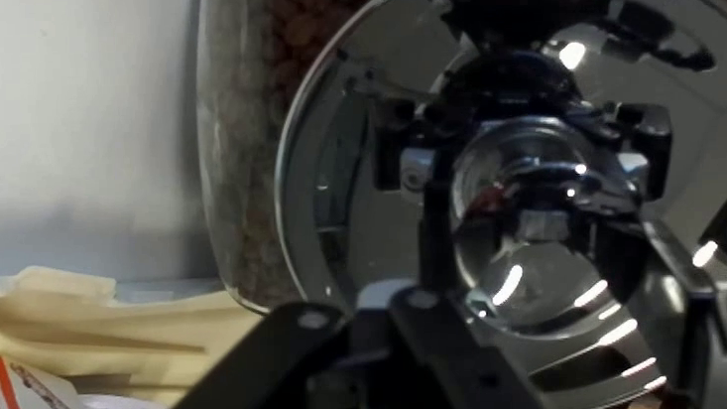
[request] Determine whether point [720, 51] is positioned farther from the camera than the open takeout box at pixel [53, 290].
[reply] no
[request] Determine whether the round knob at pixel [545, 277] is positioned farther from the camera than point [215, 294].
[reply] no
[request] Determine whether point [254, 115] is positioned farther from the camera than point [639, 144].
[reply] yes
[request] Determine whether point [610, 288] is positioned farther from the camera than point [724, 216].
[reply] no
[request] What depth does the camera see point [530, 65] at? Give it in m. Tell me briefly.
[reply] Point [530, 65] sits 0.17 metres from the camera.
